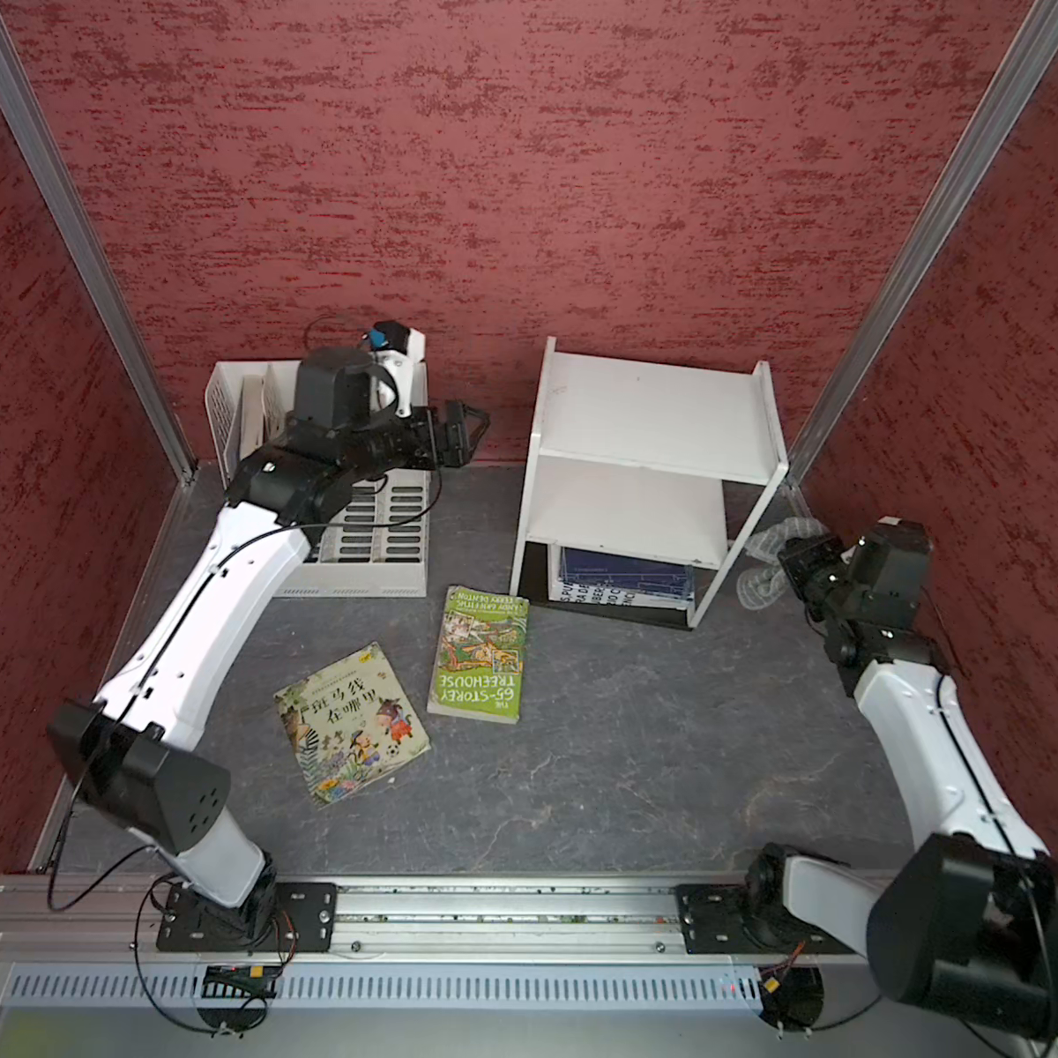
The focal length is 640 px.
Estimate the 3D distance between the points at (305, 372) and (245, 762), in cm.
59.7
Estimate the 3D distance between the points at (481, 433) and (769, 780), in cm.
62.0
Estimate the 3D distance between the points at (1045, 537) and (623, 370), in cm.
52.8
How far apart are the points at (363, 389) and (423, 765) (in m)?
0.56
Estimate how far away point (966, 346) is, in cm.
86.1
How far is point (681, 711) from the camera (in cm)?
92.7
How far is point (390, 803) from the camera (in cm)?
84.1
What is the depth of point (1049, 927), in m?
0.39
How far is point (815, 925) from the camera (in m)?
0.60
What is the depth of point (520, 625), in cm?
98.1
